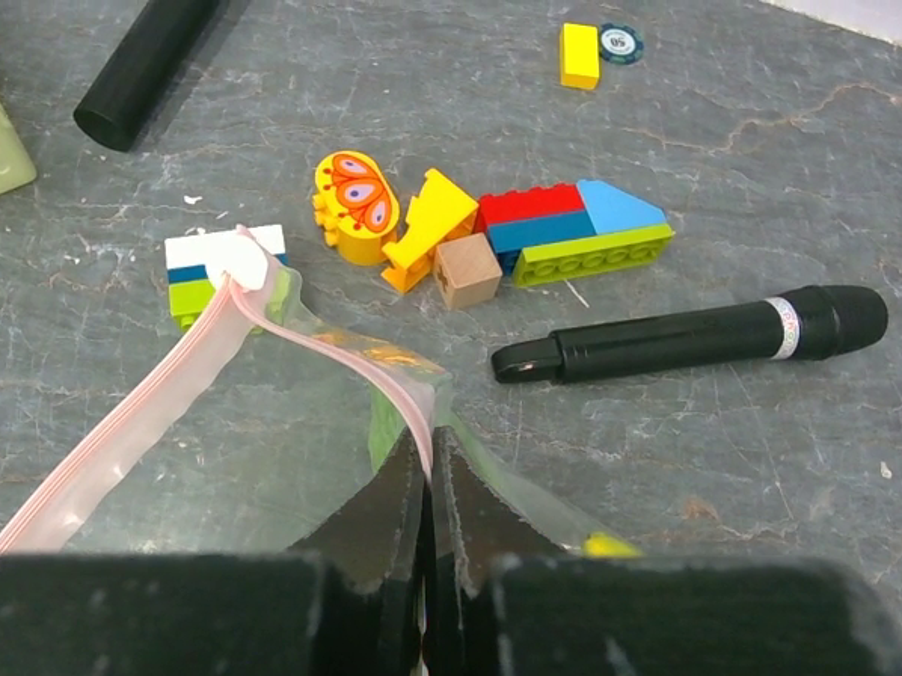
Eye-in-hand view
**Question:** Is the bag located at (252, 438) to the gripper's left or to its right? Answer in a sentence.
**Answer:** For alignment with the bag located at (252, 438), the direction of travel is left.

**Question:** Along the approach vector, what's the offset from the TCP to the bag located at (252, 438) (mm)? Answer in a sentence.
**Answer:** For the fingertips to be even with the bag located at (252, 438), the arm must advance 110 millimetres.

